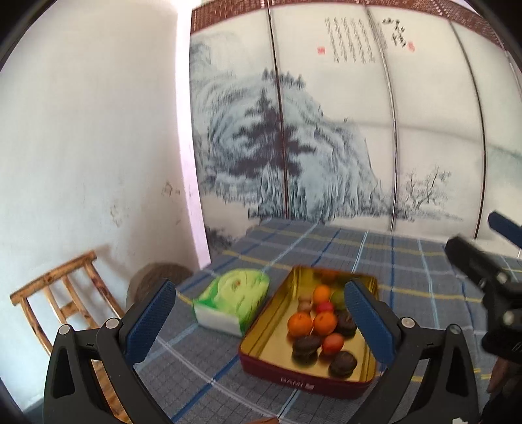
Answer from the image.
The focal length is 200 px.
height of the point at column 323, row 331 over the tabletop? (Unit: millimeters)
17 millimetres
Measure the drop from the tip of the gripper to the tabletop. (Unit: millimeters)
193 millimetres
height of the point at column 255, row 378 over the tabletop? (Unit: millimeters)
0 millimetres
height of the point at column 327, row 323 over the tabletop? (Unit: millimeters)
28 millimetres
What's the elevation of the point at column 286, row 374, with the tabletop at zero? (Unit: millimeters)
41 millimetres
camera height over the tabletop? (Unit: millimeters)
266 millimetres
